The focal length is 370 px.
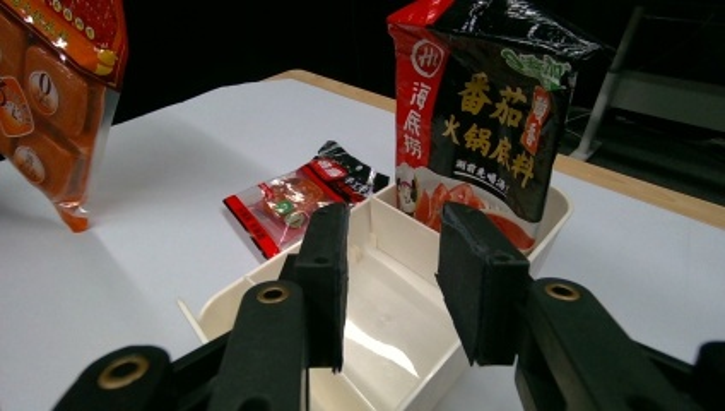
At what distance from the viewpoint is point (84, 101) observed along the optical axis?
11.64 inches

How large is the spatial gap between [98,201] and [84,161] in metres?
0.106

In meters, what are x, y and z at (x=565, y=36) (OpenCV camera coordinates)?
(0.087, -0.072, 0.158)

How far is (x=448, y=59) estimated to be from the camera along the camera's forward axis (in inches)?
9.41

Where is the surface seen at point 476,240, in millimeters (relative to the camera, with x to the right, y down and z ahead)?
(25, 8, 81)

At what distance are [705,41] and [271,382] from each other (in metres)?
2.027

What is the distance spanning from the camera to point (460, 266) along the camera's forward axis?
0.284 ft

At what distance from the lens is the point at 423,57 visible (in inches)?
10.08

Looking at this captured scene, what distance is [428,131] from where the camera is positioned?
26.5cm

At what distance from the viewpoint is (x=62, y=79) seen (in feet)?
0.960

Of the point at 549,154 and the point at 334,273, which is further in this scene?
the point at 549,154

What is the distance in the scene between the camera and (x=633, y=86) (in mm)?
1433

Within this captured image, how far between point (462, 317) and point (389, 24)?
227mm

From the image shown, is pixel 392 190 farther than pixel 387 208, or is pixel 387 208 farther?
pixel 392 190

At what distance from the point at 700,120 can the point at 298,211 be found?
1.671 metres

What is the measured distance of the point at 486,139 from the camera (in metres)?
0.229

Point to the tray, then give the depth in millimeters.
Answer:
[385, 341], 268 millimeters

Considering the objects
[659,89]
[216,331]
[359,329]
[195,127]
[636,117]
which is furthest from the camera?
[636,117]
